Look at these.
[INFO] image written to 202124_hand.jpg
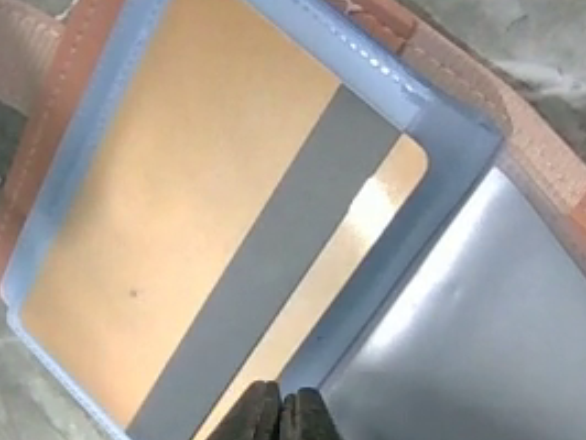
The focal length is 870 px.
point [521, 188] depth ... 13.5 cm
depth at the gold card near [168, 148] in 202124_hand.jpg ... 15.9 cm
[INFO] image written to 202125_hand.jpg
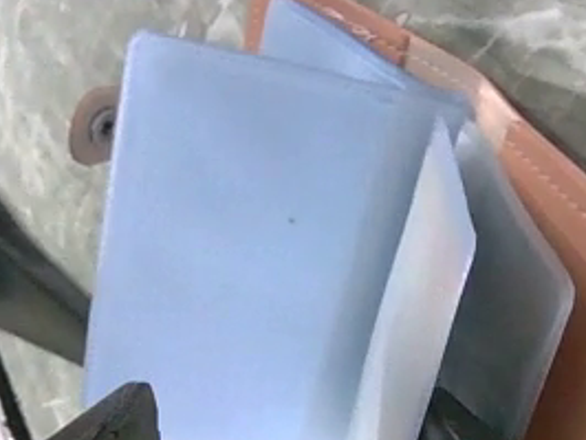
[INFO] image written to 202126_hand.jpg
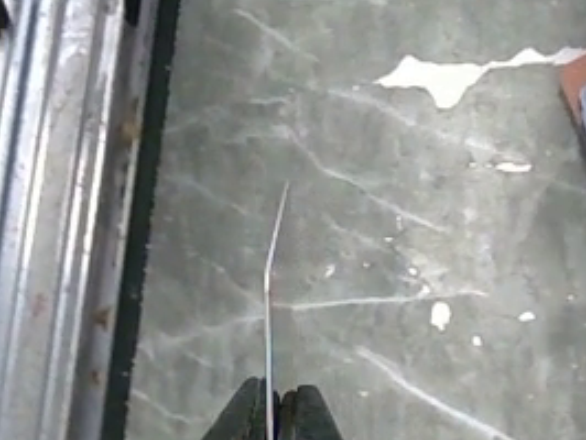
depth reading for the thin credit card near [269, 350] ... 30.6 cm
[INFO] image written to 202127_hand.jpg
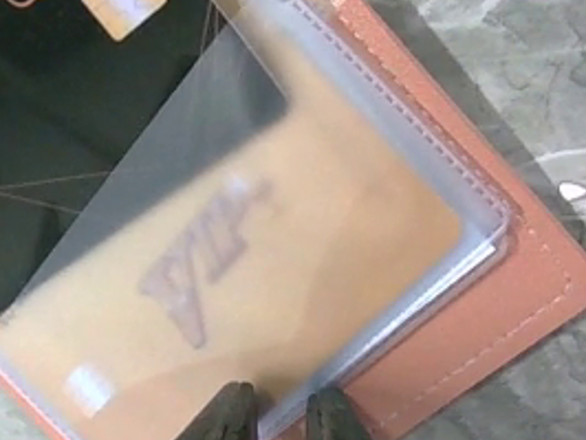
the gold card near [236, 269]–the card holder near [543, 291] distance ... 4.9 cm
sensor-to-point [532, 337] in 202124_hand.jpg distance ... 14.1 cm
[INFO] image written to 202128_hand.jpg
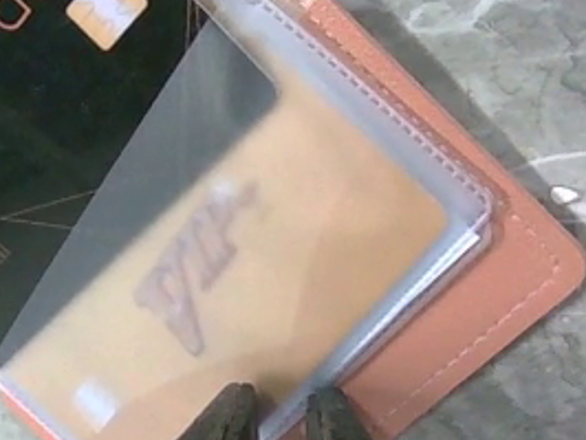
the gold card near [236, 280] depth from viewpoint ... 14.4 cm
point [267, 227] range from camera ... 14.0 cm
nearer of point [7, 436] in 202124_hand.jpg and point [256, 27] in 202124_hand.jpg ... point [256, 27] in 202124_hand.jpg
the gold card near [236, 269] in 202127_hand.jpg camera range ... 14.3 cm
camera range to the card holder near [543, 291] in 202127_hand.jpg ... 13.4 cm
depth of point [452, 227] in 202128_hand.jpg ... 13.6 cm
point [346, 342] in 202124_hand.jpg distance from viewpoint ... 15.3 cm
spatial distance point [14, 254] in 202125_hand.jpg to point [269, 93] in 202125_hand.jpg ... 7.9 cm
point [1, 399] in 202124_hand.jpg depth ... 21.2 cm
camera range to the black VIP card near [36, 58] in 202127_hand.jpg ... 14.0 cm
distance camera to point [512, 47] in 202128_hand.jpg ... 13.0 cm
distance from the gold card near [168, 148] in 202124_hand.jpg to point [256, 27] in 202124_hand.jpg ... 2.8 cm
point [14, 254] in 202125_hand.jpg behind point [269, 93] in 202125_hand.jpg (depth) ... 4.1 cm
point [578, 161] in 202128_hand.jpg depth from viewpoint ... 13.0 cm
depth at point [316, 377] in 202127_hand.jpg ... 14.5 cm
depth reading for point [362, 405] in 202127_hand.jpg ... 14.8 cm
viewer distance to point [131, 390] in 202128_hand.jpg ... 16.2 cm
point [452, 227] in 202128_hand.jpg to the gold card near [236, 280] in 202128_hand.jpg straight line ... 3.6 cm
